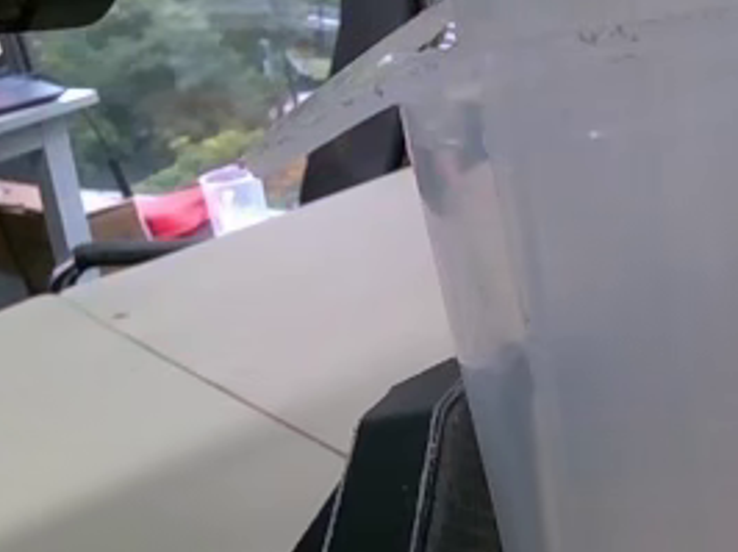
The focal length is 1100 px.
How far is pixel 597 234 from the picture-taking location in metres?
0.073

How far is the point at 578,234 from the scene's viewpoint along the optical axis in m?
0.073

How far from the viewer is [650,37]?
69 mm

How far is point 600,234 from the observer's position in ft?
0.239

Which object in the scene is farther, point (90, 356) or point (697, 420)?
point (90, 356)

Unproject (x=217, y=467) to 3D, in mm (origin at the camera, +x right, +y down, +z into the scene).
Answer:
(-52, 69, 402)

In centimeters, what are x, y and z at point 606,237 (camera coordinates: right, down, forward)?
(1.6, -0.3, 7.3)

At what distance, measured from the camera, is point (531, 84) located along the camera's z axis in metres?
0.072

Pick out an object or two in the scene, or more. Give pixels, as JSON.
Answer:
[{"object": "clear plastic syringe", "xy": [675, 303]}]

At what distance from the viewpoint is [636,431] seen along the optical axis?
0.075 metres

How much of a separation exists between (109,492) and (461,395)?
1.069ft

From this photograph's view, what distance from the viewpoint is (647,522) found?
0.253 feet

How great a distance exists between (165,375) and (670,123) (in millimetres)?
423

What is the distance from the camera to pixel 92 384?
474 millimetres

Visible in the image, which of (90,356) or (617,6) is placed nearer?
(617,6)

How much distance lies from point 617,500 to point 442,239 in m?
0.023
